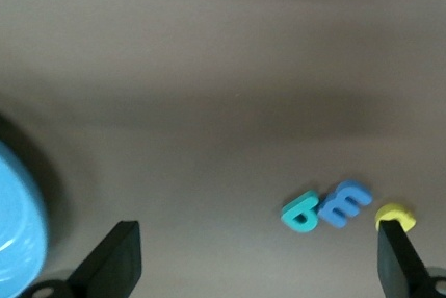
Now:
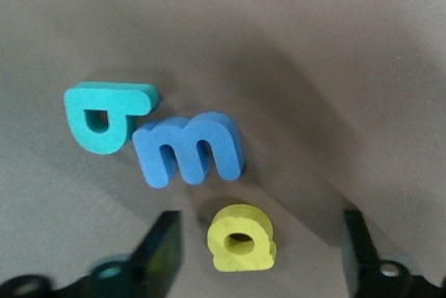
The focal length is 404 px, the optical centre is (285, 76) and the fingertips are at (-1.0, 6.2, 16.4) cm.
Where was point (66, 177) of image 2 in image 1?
[303, 247]
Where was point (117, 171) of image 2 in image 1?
[322, 231]
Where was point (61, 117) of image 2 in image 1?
[284, 226]
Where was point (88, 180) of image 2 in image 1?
[313, 242]
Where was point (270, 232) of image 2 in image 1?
[403, 209]
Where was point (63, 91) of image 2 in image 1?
[279, 217]
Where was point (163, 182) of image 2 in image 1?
[343, 223]
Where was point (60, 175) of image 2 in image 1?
[301, 248]
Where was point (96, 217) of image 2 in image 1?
[326, 253]
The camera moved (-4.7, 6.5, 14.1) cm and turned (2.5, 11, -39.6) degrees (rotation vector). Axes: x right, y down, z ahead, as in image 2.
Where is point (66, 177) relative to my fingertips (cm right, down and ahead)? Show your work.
Same point in image 1: (303, 247)
Lens distortion: small
With the camera's turn undone = (303, 247) rotated by (-2.5, -11, 39.6) degrees = (104, 217)
Parallax in y = 217 - 177 = 40 px
Pixels from centre = 217 - 76 = 141 px
Depth = (focal length * move down - pixels from centre * move ahead) / parallax = (404 * 6.5 - 141 * 14.1) / 40 = (2626 - 1988.1) / 40 = 637.9 / 40 = 15.9 cm
Right of the camera = (x - centre x) * depth / focal length = (66 - 285) * 15.9 / 404 = -8.6 cm
Down from the camera = (y - centre y) * depth / focal length = (177 - 76) * 15.9 / 404 = 4.0 cm
From the fingertips = (right, down, depth) - fingertips = (-8.6, 4.0, 15.9) - (-1.0, 6.2, 16.4) = (-7.6, -2.2, -0.5) cm
Would closing now pinch that exact spot? no
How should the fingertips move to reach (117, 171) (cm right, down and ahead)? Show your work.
Same point in image 1: (322, 231)
Lens distortion: small
With the camera's turn undone = (322, 231) rotated by (-2.5, -11, 39.6) degrees = (132, 216)
Parallax in y = 216 - 171 = 45 px
Pixels from centre = 216 - 76 = 140 px
Depth = (focal length * move down - pixels from centre * move ahead) / parallax = (404 * 6.5 - 140 * 14.1) / 45 = (2626 - 1974) / 45 = 652 / 45 = 14.5 cm
Right of the camera = (x - centre x) * depth / focal length = (117 - 285) * 14.5 / 404 = -6.0 cm
Down from the camera = (y - centre y) * depth / focal length = (171 - 76) * 14.5 / 404 = 3.4 cm
From the fingertips = (right, down, depth) - fingertips = (-6.0, 3.4, 14.5) - (-1.0, 6.2, 16.4) = (-5.0, -2.8, -1.9) cm
Would closing now pinch that exact spot? no
